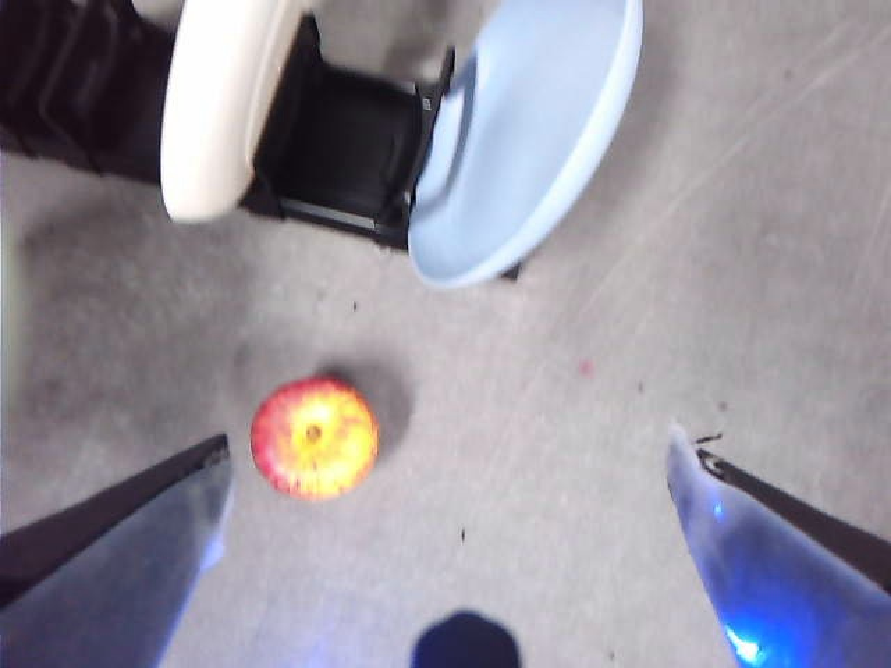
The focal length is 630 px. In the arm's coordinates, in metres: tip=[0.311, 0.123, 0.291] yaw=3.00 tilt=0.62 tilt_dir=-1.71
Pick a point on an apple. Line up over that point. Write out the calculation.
Apple: at (313, 430)
Where the gripper would land: (451, 478)
Gap right in the picture ≈ -0.077 m
Gap up in the picture ≈ 0.024 m
Picture right, in the arm's axes = (cos(yaw), sin(yaw)) = (cos(3.00), sin(3.00)) = (-0.990, 0.141)
Picture up, in the arm's axes = (-sin(yaw), cos(yaw)) = (-0.141, -0.990)
Move = gap right × picture right + gap up × picture up = -0.077 × (-0.990, 0.141) + 0.024 × (-0.141, -0.990) = (0.073, -0.035) m
New position = tip + move = (0.311, 0.123) + (0.073, -0.035) = (0.384, 0.088) m
Distance to move = √(0.073² + (-0.035)²) = 0.081 m
Lined up to begin with (within 0.02 m)? 0.081 ≥ 0.02, so no
